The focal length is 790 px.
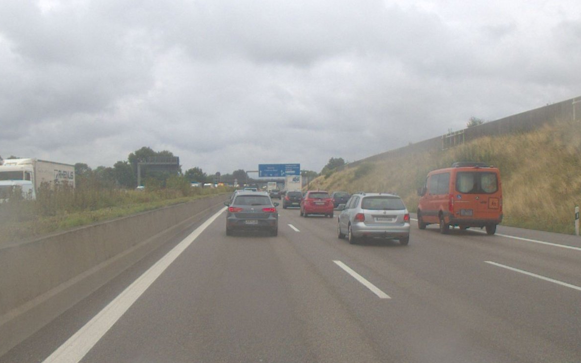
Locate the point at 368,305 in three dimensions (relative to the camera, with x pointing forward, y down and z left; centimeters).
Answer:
(1069, 159, -104)

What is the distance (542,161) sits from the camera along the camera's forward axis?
54.5 meters

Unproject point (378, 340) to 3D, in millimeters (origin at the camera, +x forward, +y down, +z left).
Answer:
(8210, 1563, -906)

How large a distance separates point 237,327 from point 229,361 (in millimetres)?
1856

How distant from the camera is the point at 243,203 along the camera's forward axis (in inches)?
968

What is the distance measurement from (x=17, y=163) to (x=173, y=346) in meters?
56.7

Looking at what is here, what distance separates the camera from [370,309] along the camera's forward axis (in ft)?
34.3

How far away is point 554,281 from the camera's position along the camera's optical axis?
1395 cm

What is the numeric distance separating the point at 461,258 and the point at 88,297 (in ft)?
33.3

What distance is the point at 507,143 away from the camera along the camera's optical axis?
7006 cm

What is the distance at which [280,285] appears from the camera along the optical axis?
12.7 meters

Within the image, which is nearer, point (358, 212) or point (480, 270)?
point (480, 270)

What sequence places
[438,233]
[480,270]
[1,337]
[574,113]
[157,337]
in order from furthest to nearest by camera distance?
[574,113] → [438,233] → [480,270] → [157,337] → [1,337]

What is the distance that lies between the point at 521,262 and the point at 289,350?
1114cm

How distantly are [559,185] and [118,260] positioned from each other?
118 ft

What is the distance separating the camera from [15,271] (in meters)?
7.84

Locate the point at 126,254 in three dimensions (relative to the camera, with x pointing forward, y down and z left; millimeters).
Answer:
(14923, 1312, 3113)

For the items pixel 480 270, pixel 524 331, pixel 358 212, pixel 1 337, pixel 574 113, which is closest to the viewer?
pixel 1 337

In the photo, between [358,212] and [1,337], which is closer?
[1,337]

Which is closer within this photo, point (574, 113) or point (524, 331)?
point (524, 331)

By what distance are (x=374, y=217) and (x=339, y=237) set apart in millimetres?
4338

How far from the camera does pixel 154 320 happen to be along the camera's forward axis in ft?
30.2

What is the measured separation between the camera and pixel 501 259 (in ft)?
60.2
